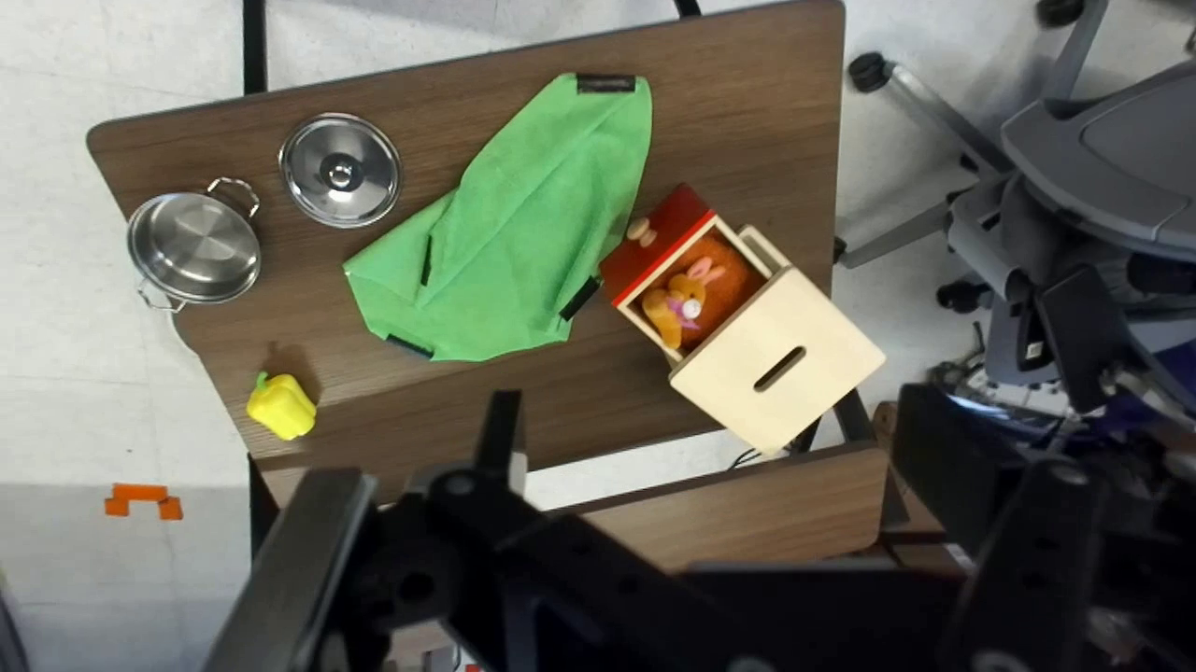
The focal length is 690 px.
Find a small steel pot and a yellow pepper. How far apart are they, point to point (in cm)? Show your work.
Small steel pot: at (193, 246), depth ≈ 59.1 cm
Yellow pepper: at (282, 409), depth ≈ 64.7 cm
Offset across the image ≈ 15.4 cm
Depth offset = 64.7 − 59.1 = 5.6 cm
Straight-line distance = √(offset across the image² + depth offset²) = √(15.4² + 5.6²) = 16.4 cm
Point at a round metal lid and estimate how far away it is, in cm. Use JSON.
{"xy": [341, 170], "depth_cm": 57.9}
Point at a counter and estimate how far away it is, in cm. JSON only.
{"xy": [766, 122], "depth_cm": 61.0}
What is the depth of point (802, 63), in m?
0.590
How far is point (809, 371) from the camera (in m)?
0.576
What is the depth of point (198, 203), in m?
0.569
